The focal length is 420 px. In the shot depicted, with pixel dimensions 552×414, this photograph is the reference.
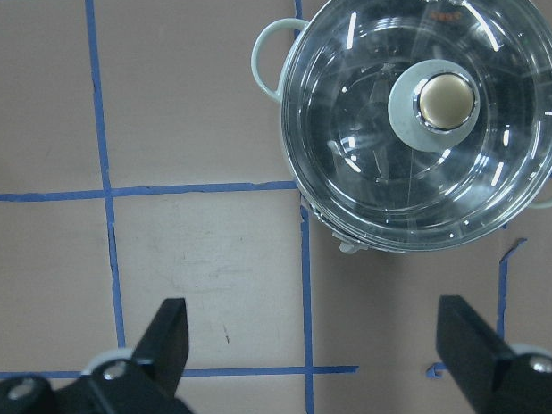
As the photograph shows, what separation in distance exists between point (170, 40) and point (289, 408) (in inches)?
18.69

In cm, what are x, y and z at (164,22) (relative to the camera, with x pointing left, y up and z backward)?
(12.7, 21.1, -47.9)

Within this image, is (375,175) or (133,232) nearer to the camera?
(375,175)

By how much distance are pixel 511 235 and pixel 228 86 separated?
37.8 centimetres

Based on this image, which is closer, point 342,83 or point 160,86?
point 342,83

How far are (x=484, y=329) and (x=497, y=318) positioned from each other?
18.10 inches

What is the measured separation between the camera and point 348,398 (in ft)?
1.742

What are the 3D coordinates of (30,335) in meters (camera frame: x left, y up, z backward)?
(0.315, -0.166, -0.539)

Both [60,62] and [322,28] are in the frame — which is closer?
[322,28]

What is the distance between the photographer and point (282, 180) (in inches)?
19.57

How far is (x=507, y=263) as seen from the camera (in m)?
0.498

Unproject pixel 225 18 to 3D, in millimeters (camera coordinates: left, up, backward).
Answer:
(57, 215, -475)

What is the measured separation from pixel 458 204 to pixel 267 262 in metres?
0.230

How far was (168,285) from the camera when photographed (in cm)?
52.2

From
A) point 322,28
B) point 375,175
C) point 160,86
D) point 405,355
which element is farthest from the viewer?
point 405,355

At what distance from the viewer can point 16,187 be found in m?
0.513

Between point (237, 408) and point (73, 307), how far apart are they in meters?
0.245

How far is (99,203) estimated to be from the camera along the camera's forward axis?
0.511 metres

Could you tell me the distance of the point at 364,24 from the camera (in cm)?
37.1

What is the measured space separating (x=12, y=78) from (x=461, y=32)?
49.3cm

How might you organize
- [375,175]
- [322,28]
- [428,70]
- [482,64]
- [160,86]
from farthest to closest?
[160,86] > [375,175] > [482,64] > [322,28] > [428,70]

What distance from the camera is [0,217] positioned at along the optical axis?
0.519m

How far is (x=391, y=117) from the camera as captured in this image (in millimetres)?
319
